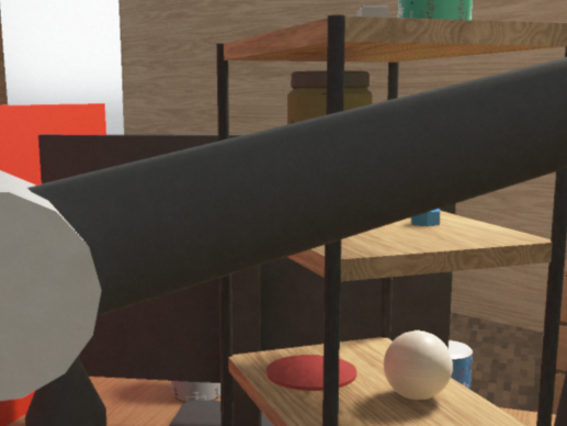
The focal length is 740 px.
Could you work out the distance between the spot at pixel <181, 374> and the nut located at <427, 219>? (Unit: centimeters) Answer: 52.6
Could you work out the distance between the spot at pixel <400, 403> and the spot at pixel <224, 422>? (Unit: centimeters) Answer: 23.9
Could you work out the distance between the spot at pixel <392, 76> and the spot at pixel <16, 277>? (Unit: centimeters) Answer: 68.8
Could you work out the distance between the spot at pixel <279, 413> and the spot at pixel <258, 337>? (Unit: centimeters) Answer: 33.2
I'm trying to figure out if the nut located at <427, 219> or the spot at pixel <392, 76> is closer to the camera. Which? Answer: nut located at <427, 219>
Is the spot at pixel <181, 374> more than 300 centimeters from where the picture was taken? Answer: no
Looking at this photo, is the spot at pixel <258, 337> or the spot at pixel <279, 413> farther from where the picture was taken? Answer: spot at pixel <258, 337>
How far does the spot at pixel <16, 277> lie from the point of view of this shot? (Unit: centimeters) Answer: 23.7
